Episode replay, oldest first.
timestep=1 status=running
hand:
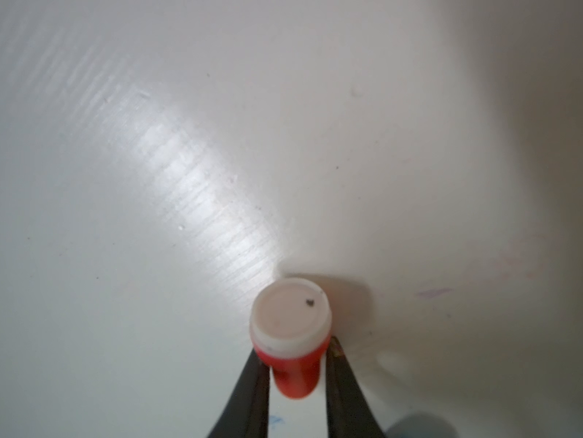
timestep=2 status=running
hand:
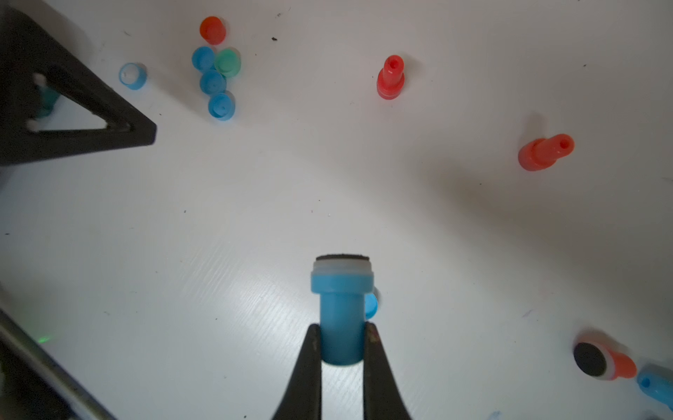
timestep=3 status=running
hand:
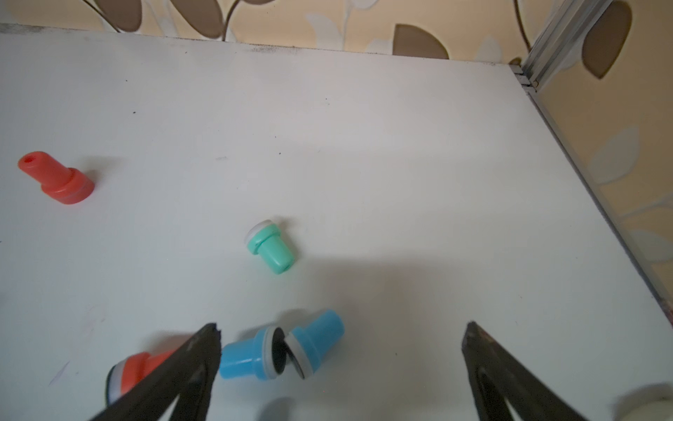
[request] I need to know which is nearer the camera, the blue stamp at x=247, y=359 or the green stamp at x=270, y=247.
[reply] the blue stamp
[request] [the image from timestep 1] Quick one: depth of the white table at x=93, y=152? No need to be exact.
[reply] approx. 9 cm
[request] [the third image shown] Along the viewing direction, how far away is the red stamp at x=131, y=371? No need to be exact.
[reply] approx. 12 cm
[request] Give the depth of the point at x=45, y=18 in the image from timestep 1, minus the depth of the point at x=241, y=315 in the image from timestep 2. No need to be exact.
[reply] -15 cm
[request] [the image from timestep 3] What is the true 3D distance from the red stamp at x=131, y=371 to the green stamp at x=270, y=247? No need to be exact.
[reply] approx. 9 cm
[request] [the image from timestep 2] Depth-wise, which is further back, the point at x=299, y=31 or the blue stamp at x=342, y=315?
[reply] the point at x=299, y=31
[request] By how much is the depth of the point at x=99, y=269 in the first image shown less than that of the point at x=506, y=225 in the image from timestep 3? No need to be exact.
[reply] 11 cm
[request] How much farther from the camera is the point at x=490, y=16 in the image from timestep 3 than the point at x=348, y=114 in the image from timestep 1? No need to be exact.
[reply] 27 cm
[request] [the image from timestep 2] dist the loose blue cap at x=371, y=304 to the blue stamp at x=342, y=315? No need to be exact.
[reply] approx. 14 cm
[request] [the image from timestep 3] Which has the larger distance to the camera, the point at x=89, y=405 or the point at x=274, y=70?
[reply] the point at x=274, y=70
